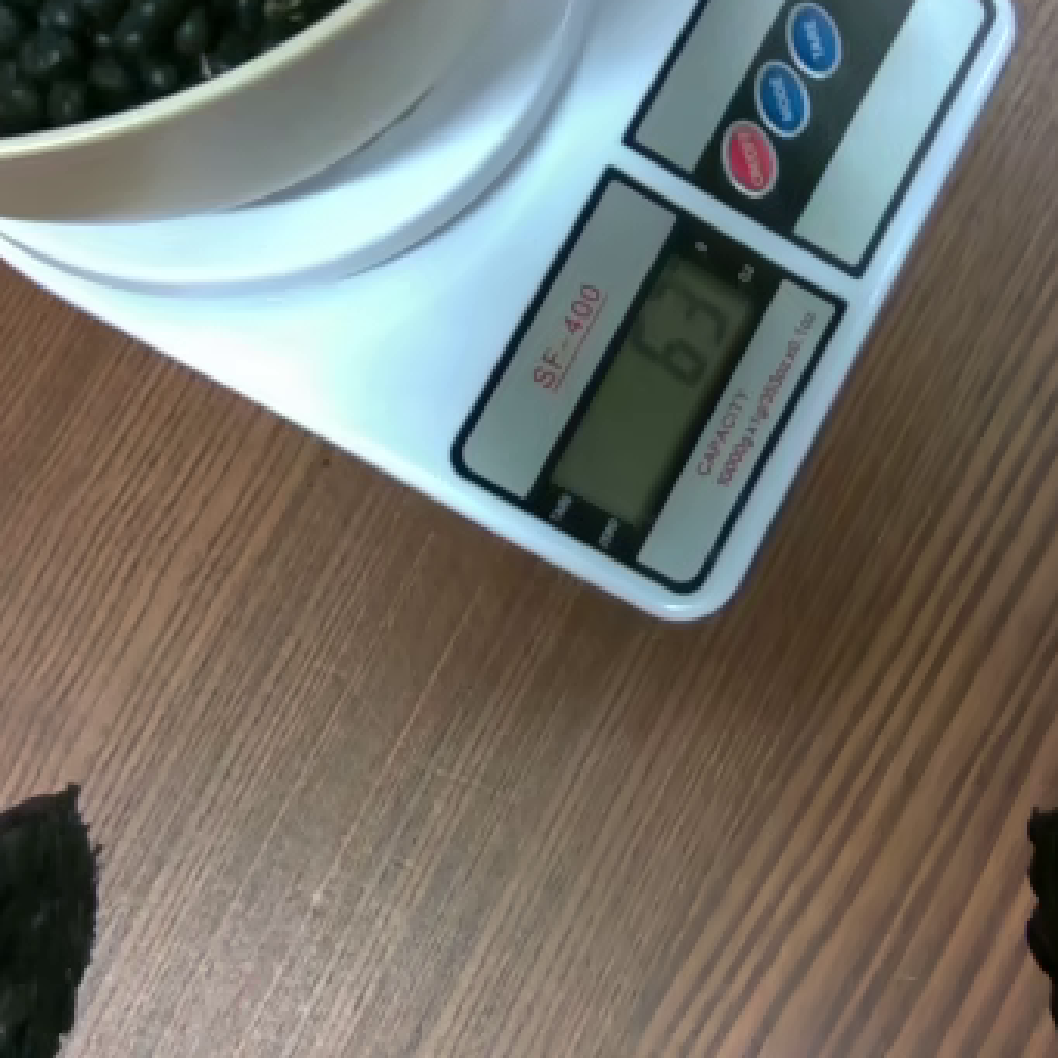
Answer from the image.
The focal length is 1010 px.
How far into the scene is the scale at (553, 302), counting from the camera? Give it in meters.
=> Close to 0.197 m.
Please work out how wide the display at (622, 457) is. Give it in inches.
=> It measures about 0.8 in.
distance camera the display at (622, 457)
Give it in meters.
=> Maybe 0.197 m.
